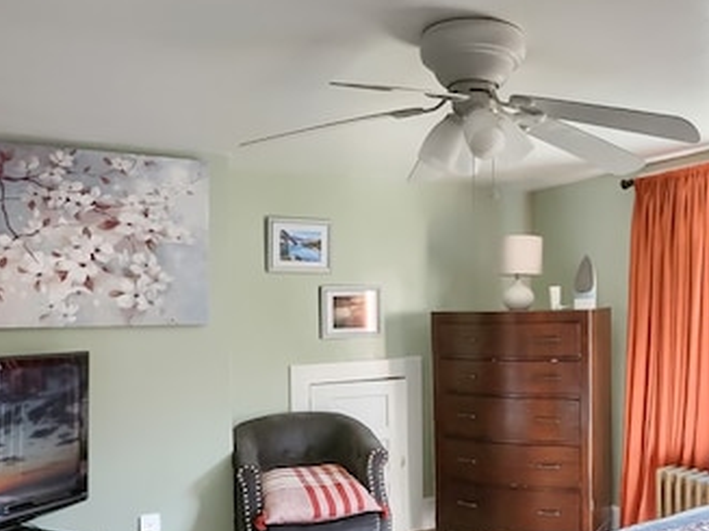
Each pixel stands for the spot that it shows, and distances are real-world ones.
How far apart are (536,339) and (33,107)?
104 inches

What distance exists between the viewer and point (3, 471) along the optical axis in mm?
2860

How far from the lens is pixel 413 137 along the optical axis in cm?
326

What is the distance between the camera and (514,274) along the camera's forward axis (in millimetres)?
4048

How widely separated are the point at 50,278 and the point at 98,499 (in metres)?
1.04

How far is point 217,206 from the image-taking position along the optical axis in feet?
11.9

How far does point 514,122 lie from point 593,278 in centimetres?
209

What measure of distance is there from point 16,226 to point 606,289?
3179 mm

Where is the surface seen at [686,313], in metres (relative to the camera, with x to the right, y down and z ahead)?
(1.77, 0.25, 3.37)

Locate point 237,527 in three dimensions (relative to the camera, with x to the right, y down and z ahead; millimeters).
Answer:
(-576, 1343, 3524)

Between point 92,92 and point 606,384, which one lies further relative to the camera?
point 606,384

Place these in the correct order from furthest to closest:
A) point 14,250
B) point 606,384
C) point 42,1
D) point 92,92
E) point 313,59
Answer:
point 606,384, point 14,250, point 92,92, point 313,59, point 42,1

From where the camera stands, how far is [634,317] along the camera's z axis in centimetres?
367

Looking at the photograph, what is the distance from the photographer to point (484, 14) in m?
1.81

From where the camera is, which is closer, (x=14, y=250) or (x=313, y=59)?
(x=313, y=59)

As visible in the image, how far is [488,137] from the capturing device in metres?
1.96

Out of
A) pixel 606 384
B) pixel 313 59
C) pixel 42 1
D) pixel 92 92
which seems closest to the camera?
pixel 42 1

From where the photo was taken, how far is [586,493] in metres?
3.57

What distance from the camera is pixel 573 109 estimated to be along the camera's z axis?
182 centimetres

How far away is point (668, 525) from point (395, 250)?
2.64 meters

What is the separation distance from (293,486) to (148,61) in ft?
6.95

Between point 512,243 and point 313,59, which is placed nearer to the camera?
point 313,59

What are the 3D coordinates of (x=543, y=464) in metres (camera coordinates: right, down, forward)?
(1.08, 1.14, 3.69)
